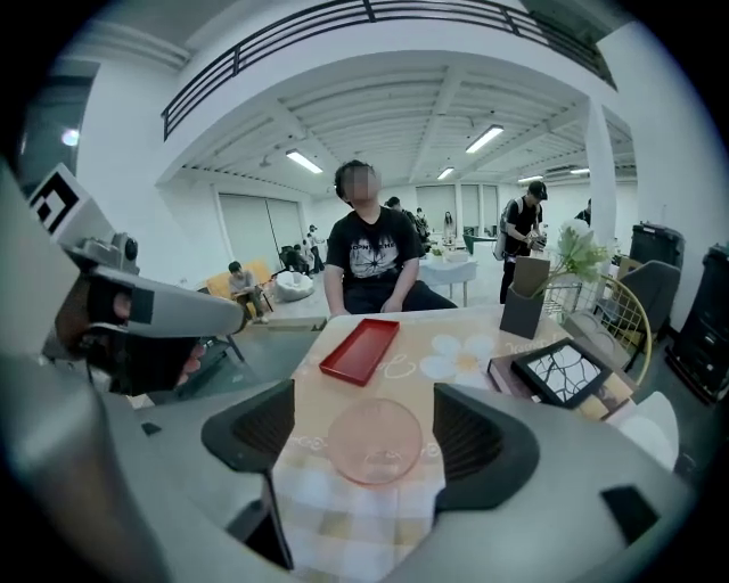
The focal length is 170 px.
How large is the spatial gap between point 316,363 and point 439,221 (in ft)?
19.387

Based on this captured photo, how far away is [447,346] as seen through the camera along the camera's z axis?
1.079ft

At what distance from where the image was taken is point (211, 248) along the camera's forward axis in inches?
88.88

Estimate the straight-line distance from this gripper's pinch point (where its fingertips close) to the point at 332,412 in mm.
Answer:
184

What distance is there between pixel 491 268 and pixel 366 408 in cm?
434.0

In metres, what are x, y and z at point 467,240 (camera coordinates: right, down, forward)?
(2.971, -1.634, 4.425)

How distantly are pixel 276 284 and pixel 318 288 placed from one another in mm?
934

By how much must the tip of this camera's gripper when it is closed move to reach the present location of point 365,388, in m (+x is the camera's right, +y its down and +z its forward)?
(0.007, 0.102, 0.164)

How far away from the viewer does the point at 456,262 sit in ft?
5.655

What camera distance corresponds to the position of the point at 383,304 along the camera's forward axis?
830 millimetres

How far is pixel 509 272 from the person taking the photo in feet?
5.605

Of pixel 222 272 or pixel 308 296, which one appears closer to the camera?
pixel 222 272

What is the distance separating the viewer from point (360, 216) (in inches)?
33.29

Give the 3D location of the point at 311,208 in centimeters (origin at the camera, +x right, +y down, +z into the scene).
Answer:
(-168.6, -278.9, 495.6)

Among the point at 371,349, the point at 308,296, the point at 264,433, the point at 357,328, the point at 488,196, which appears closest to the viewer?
the point at 264,433

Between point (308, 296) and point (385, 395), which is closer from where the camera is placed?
point (385, 395)

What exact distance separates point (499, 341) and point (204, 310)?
0.453 meters

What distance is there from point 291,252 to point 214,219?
1715 millimetres

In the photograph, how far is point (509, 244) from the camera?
160.4cm

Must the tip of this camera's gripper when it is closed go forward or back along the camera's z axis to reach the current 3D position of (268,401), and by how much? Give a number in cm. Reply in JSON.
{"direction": "back", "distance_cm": 4.9}

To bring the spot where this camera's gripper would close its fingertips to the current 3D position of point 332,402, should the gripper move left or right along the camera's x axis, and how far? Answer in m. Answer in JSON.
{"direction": "left", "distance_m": 0.047}

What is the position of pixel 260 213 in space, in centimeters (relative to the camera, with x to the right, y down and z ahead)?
(-244.8, -196.1, 343.4)

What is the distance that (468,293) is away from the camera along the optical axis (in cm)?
248.7

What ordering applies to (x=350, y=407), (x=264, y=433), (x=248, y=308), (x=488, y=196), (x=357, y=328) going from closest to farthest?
(x=264, y=433) < (x=350, y=407) < (x=357, y=328) < (x=248, y=308) < (x=488, y=196)

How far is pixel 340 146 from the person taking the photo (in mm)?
2541

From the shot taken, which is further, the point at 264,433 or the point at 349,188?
the point at 349,188

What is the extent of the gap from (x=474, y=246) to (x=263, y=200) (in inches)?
207.42
